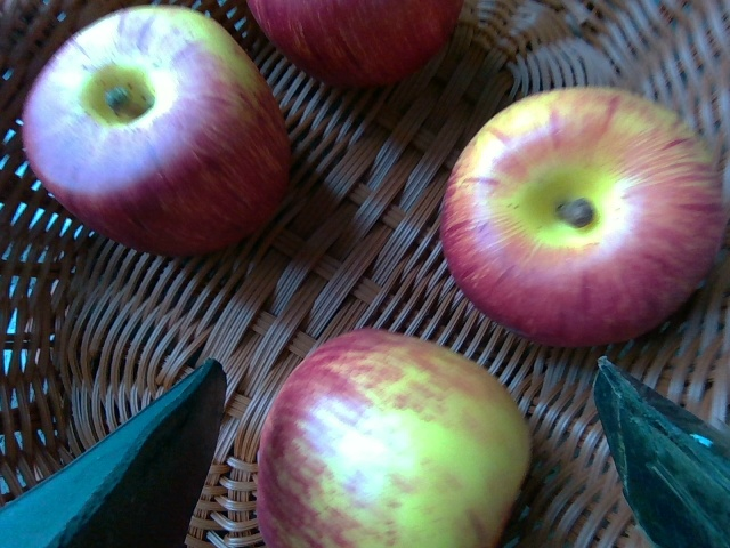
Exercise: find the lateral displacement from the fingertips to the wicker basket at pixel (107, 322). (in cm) Left 10.2 cm
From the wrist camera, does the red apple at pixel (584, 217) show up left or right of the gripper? Right
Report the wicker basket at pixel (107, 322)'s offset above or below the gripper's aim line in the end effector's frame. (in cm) Down 2.6 cm
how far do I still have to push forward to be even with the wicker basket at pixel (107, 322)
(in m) 0.058 m
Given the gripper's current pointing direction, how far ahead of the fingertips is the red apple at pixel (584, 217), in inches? 1.0 in
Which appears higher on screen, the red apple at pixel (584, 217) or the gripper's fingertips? The red apple at pixel (584, 217)
